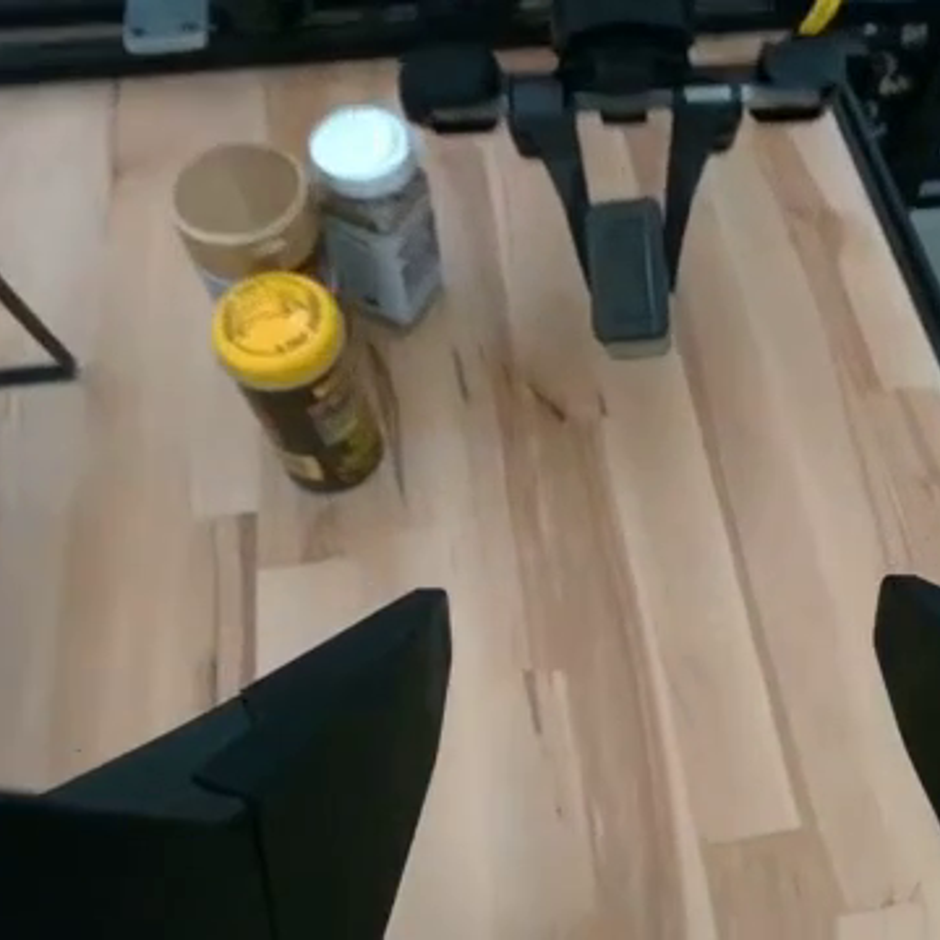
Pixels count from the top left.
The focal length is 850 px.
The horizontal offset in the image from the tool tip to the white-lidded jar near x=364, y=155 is 109 mm left.
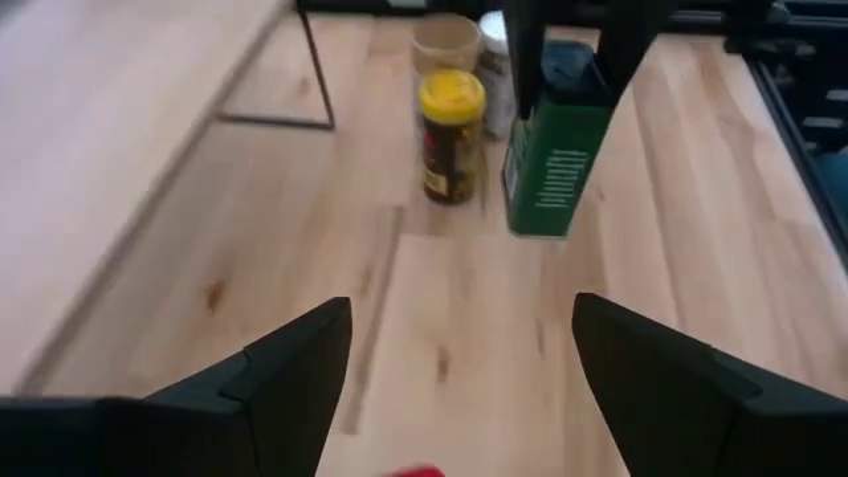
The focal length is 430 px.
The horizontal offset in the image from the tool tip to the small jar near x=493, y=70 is 47 mm right.
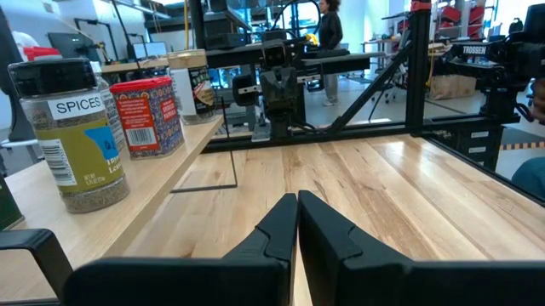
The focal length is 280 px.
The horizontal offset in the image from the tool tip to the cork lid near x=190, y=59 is 144 mm left.
